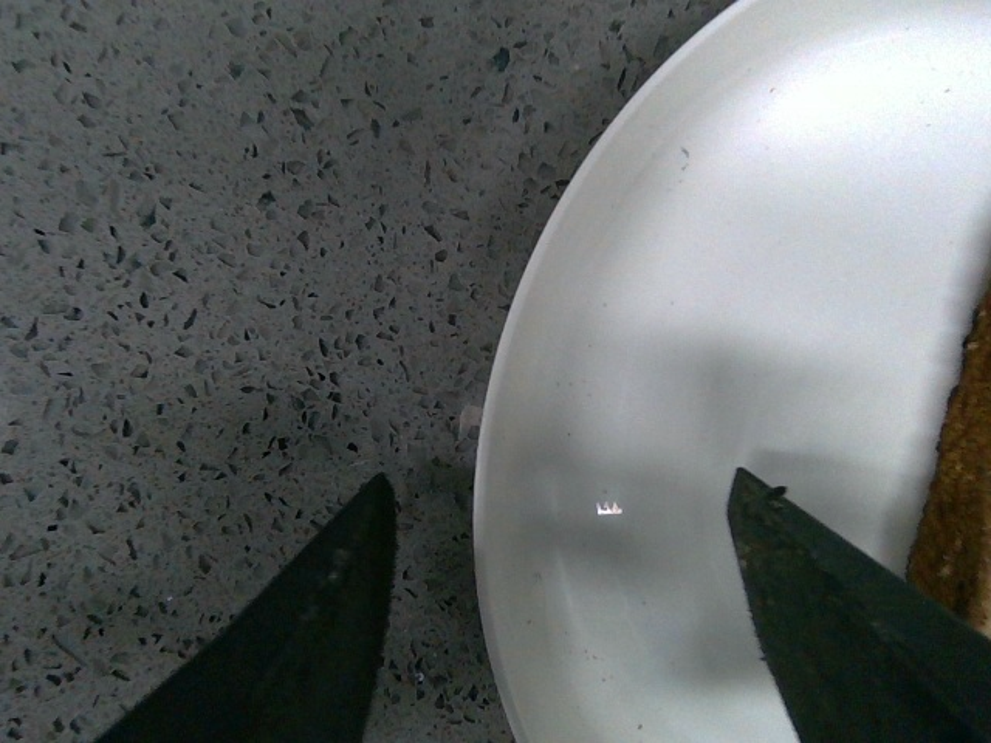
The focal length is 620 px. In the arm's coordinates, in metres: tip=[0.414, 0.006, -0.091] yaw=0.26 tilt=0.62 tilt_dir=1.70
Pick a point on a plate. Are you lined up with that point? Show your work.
Plate: pixel (754, 277)
Where the gripper would land if it went straight down: (552, 490)
Gap right in the image: about 0.035 m
Gap up in the image: about 0.037 m
Image right, in the arm's axes = (cos(yaw), sin(yaw)) = (cos(0.26), sin(0.26)) = (0.966, 0.257)
Image up, in the arm's axes = (-sin(yaw), cos(yaw)) = (-0.257, 0.966)
Move = gap right * image right + gap up * image up = 0.035 * (0.966, 0.257) + 0.037 * (-0.257, 0.966) = (0.024, 0.045) m
New position = tip + move = (0.414, 0.006) + (0.024, 0.045) = (0.438, 0.051) m
Length of the move = sqrt(0.024^2 + 0.045^2) = 0.051 m
Lined up (within 0.02 m)? 0.051 >= 0.02, so no
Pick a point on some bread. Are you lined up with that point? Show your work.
Bread: pixel (951, 550)
Where the gripper would land if it went straight down: (552, 490)
Gap right in the image: about 0.068 m
Gap up in the image: about -0.009 m
Image right, in the arm's axes = (cos(yaw), sin(yaw)) = (cos(0.26), sin(0.26)) = (0.966, 0.257)
Image up, in the arm's axes = (-sin(yaw), cos(yaw)) = (-0.257, 0.966)
Move = gap right * image right + gap up * image up = 0.068 * (0.966, 0.257) + (-0.009) * (-0.257, 0.966) = (0.068, 0.009) m
New position = tip + move = (0.414, 0.006) + (0.068, 0.009) = (0.482, 0.015) m
Length of the move = sqrt(0.068^2 + 0.009^2) = 0.069 m
Lined up (within 0.02 m)? 0.069 >= 0.02, so no
